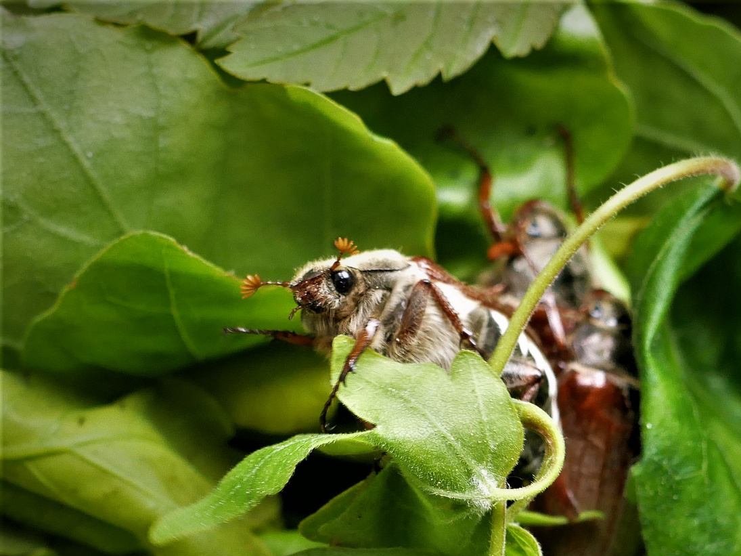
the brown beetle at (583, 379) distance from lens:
10.4 centimetres
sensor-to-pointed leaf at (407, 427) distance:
7.7 centimetres
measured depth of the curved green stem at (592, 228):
8.6 centimetres
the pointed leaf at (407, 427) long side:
2.5 centimetres
